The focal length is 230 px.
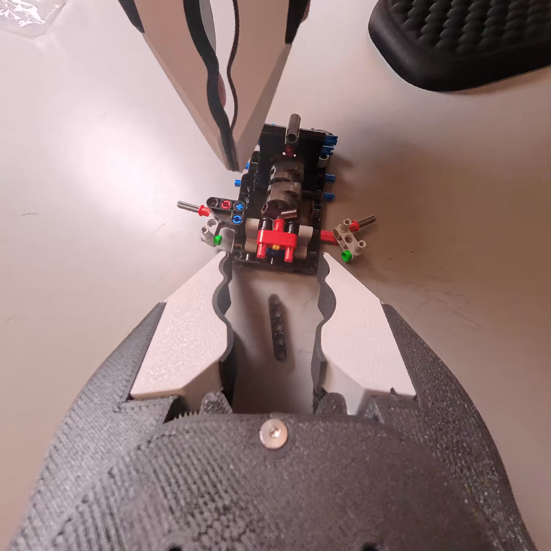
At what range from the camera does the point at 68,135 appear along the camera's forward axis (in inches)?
7.49

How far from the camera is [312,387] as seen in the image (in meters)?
0.135

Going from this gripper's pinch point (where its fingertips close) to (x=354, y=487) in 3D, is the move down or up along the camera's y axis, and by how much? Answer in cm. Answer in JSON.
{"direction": "down", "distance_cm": 5.4}

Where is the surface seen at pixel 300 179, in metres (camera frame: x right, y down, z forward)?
(0.016, -0.061, 0.147)

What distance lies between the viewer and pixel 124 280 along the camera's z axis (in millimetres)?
155

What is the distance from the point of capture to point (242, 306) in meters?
0.150

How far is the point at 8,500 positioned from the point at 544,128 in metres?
0.436

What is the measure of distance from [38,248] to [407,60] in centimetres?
32.7

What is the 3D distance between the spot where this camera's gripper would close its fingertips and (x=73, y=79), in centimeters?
25.2

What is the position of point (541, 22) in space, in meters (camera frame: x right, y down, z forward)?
(0.228, -0.216, 0.198)

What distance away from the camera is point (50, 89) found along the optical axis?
0.206 meters

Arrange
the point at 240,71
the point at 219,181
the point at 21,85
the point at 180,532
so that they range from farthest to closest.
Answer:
the point at 21,85 → the point at 219,181 → the point at 240,71 → the point at 180,532

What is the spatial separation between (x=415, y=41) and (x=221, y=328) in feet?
0.924

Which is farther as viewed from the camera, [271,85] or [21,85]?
[21,85]

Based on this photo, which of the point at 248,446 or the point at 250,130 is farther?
the point at 250,130

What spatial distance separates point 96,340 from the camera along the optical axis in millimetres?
143

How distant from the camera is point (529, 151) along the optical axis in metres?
0.184

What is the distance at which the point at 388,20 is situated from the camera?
20.7 cm

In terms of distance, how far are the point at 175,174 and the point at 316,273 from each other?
132mm

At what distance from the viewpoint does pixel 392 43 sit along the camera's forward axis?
0.205m

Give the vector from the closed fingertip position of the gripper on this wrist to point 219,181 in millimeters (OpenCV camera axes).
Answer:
(-43, -58, 25)

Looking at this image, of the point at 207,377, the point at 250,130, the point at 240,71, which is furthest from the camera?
the point at 250,130

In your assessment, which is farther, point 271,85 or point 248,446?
point 271,85

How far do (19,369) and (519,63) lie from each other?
43.7 cm

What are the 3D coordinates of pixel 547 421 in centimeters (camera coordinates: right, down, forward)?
(15.3, 8.2, 13.0)

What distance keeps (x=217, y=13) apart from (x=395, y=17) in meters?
0.173

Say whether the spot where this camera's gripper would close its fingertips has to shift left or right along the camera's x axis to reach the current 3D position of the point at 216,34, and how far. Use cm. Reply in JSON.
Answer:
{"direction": "left", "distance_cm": 5.8}
